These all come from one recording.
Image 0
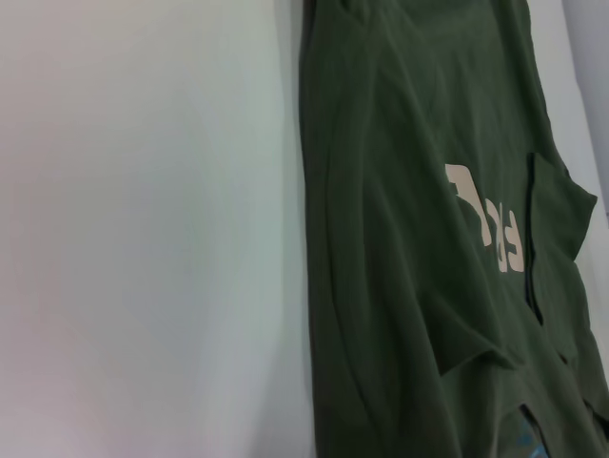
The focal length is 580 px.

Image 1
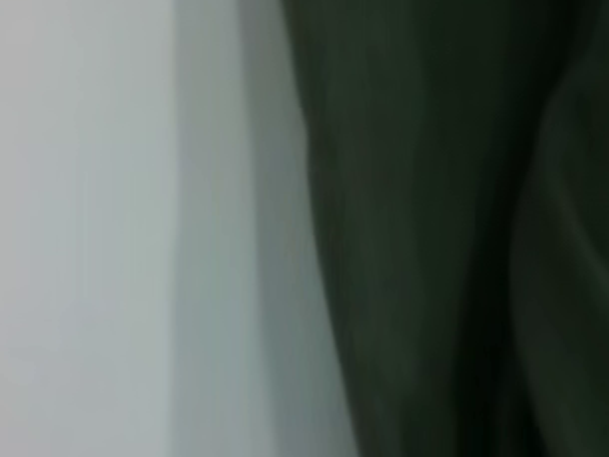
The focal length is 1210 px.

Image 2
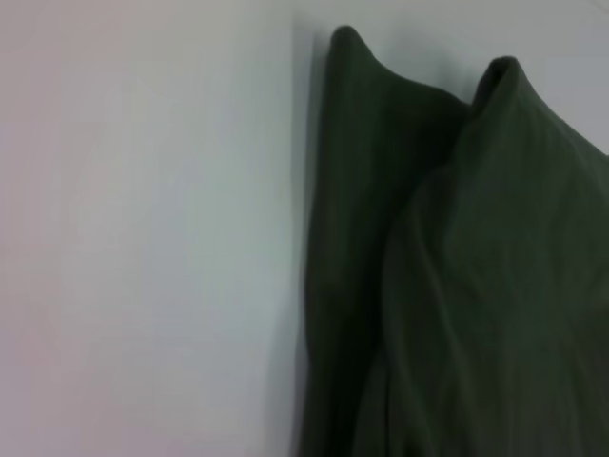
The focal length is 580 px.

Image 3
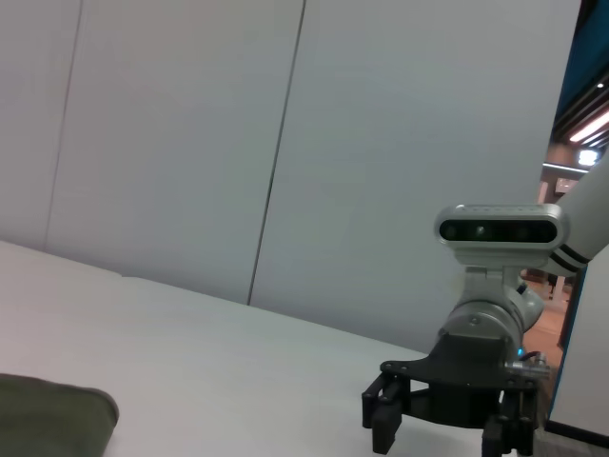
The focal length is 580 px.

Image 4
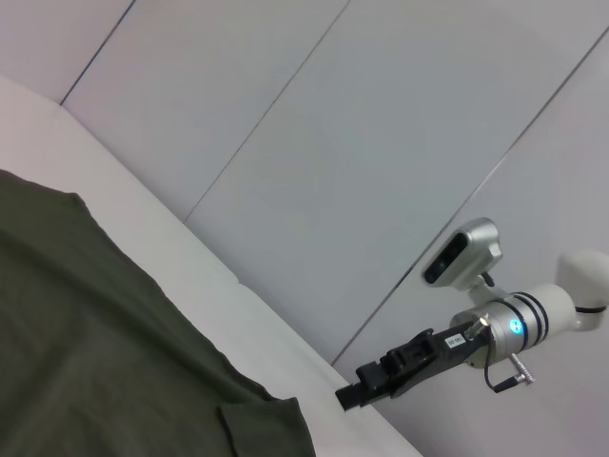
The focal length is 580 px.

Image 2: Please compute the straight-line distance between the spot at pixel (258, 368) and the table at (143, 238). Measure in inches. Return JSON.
{"result_in": 2.2}
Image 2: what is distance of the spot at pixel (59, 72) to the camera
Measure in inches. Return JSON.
{"result_in": 7.0}
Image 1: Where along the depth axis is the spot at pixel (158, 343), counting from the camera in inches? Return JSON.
{"result_in": 7.9}
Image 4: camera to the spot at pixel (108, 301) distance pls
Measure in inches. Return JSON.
{"result_in": 20.6}
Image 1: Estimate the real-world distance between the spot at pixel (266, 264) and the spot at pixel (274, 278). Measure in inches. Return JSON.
{"result_in": 0.1}
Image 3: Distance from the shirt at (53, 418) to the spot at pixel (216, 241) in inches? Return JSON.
{"result_in": 21.2}
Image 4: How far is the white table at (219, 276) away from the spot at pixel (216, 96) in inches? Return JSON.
{"result_in": 14.0}
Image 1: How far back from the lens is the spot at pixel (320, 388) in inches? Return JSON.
{"result_in": 8.3}
